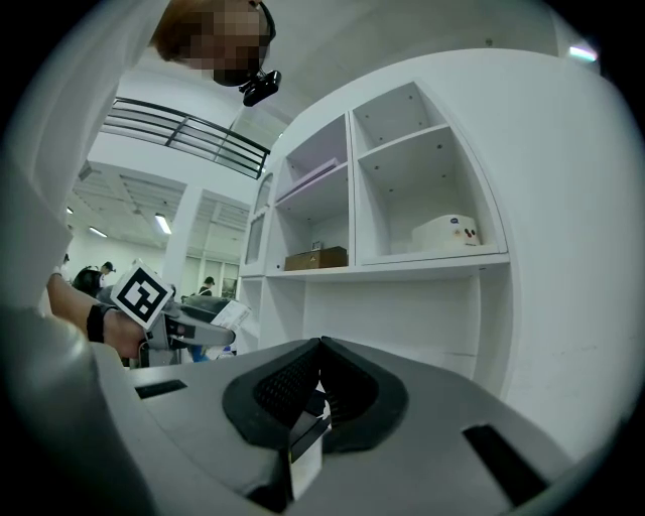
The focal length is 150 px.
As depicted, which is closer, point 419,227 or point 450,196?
point 419,227

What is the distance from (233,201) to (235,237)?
178.7 centimetres

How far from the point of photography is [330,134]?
0.59 m

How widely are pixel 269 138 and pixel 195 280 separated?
428.9 centimetres

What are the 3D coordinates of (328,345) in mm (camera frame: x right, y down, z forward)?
(4, 61, 98)

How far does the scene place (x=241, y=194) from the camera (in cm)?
196.6

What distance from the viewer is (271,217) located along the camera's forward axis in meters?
0.64

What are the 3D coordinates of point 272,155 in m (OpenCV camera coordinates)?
(-0.855, -1.754, 2.253)

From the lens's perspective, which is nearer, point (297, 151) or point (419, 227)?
point (419, 227)

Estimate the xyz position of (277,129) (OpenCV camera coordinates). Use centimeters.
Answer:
(-119.1, -341.2, 324.3)

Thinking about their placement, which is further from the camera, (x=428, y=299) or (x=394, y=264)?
(x=428, y=299)

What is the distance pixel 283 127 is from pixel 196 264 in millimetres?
4466

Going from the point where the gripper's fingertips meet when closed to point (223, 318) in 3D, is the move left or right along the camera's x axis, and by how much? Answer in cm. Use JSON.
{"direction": "left", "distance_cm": 17.3}

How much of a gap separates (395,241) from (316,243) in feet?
1.21

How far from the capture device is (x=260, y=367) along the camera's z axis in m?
0.07

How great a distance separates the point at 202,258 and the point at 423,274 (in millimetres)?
4931

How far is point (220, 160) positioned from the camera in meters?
2.07

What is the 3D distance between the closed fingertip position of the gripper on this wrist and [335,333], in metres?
0.57

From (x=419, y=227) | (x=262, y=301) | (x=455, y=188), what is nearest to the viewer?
(x=419, y=227)

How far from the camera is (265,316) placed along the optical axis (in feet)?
1.84

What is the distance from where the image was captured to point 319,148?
66.6cm

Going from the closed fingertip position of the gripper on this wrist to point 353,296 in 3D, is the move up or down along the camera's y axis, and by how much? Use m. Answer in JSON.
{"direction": "down", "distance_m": 0.101}

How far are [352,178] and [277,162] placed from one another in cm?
59.2

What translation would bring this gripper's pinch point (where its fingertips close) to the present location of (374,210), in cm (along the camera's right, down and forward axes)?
(15.9, -19.4, 31.6)

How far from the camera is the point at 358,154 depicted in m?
0.40

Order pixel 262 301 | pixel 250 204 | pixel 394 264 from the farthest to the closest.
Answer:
pixel 250 204, pixel 262 301, pixel 394 264

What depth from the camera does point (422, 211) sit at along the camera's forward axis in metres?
0.46
